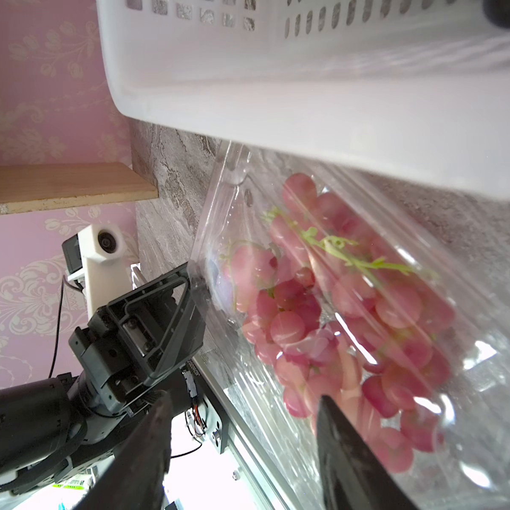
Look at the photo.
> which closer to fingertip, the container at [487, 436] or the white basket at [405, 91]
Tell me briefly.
The white basket is the closer one.
